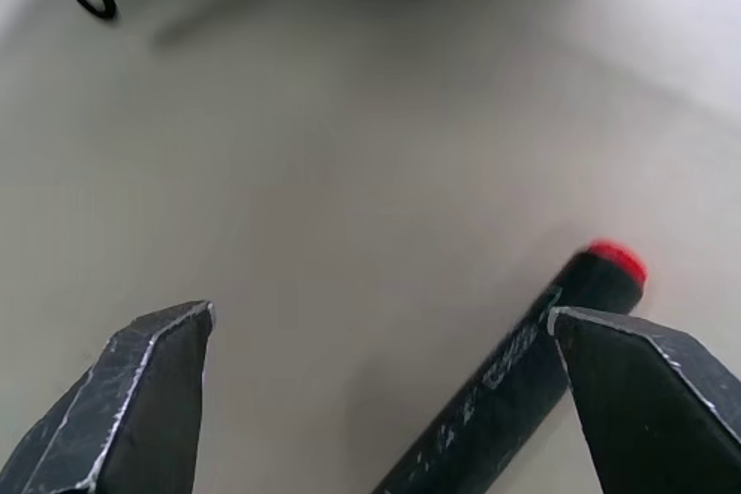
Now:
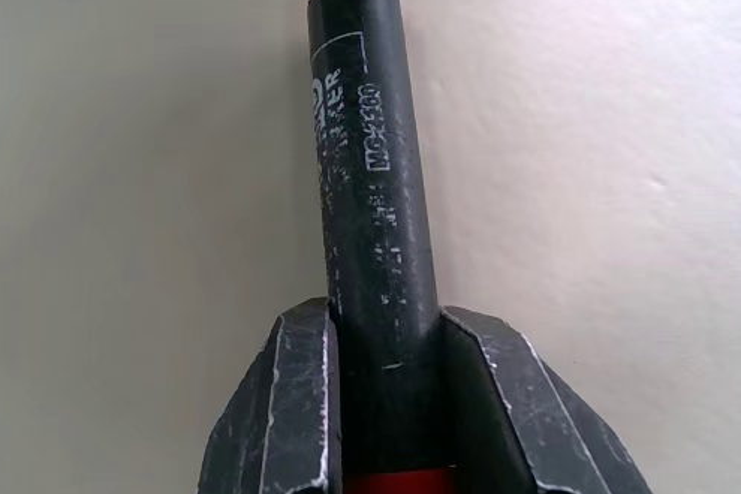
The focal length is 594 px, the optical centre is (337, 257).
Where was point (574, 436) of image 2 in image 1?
on the gripper
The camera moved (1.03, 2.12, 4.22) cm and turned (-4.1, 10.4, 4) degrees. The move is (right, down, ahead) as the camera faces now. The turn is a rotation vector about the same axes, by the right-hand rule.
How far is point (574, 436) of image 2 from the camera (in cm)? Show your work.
Match in image 1: it moves with the camera, so can't triangulate
Estimated depth ≈ 6.3 cm
